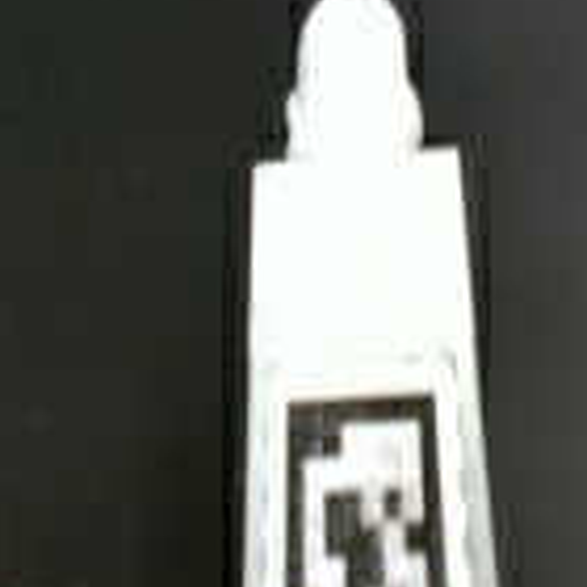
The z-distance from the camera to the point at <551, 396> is twelve centimetres.
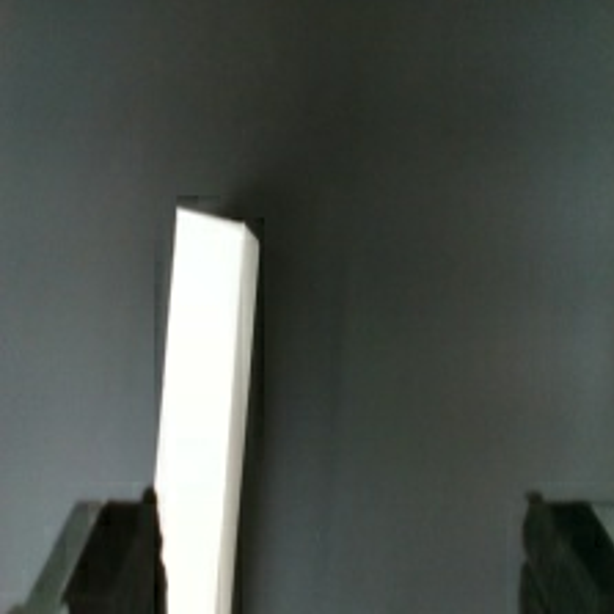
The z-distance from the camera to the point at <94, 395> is sixteen centimetres.
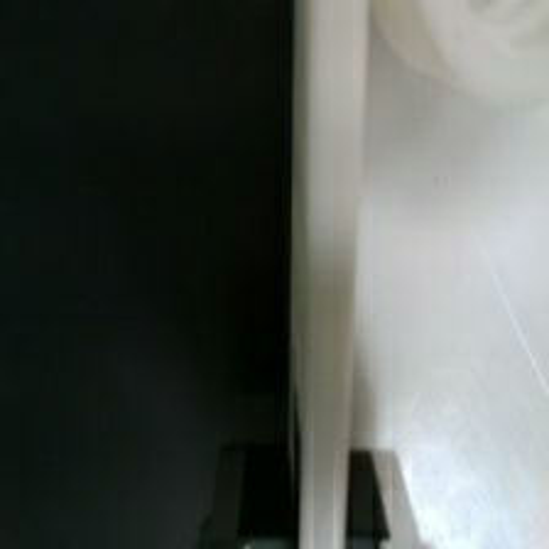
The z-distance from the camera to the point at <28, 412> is nine centimetres.
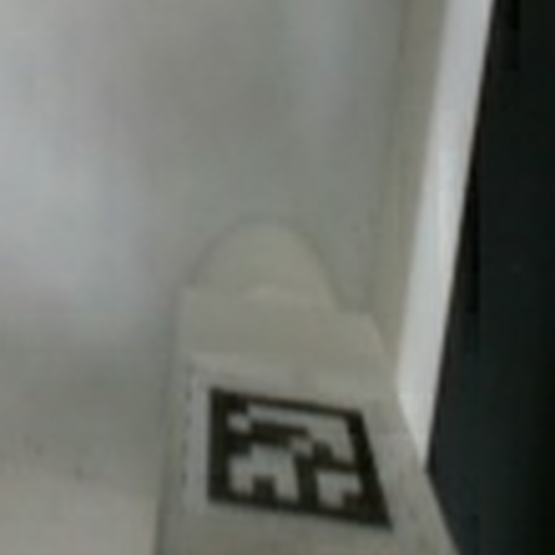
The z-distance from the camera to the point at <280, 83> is fourteen centimetres.
